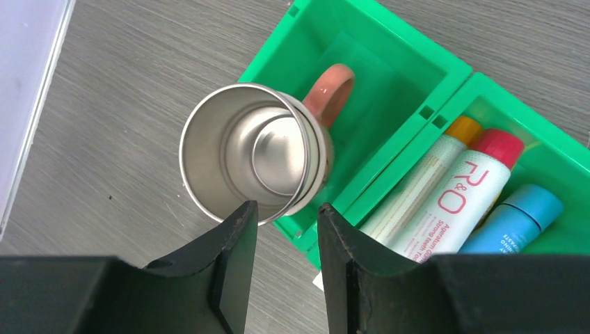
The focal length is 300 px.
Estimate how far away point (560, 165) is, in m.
0.171
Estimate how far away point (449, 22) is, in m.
0.244
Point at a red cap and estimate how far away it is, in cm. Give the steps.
Pixel: (498, 144)
Opposite edges: (493, 157), (507, 132)
Size in pixels = sqrt((507 - 493)^2 + (157 - 132)^2) = 29 px
Real size ≈ 1.8 cm
Depth = focal length * real size / size in pixels = 300 * 1.8 / 29 = 18.6 cm
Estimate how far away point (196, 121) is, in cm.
17.9
